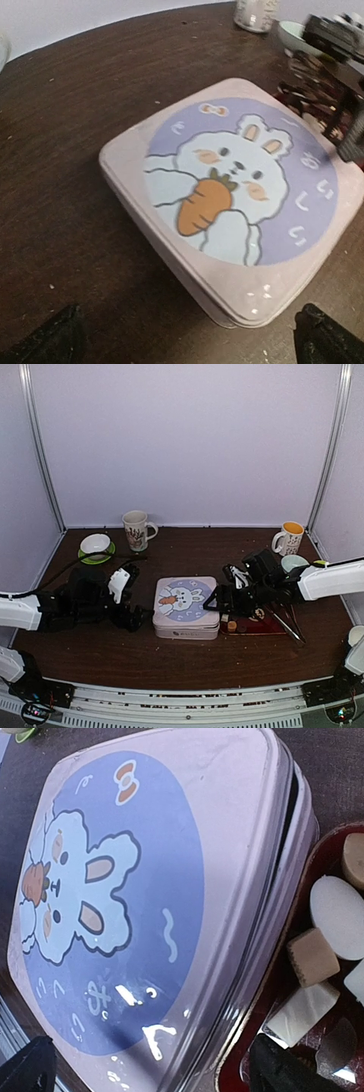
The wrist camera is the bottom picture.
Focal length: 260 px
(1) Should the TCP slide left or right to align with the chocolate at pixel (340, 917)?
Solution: I'd say right.
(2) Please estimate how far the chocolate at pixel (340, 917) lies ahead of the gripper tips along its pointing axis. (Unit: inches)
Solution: The chocolate at pixel (340, 917) is 0.8in ahead.
